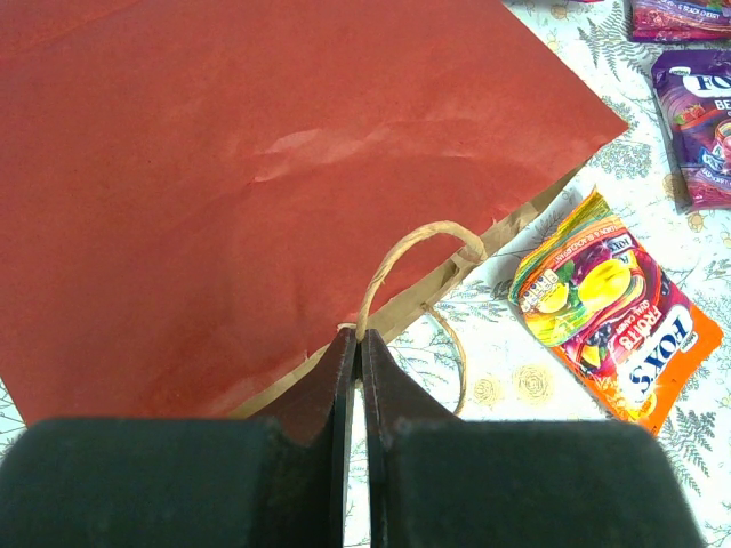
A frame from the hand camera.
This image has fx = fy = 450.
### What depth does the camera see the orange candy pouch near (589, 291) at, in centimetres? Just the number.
35.4

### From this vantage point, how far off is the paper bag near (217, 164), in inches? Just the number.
8.0

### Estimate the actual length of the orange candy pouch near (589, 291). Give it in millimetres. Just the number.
172

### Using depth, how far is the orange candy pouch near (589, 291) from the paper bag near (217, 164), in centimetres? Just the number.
29.6

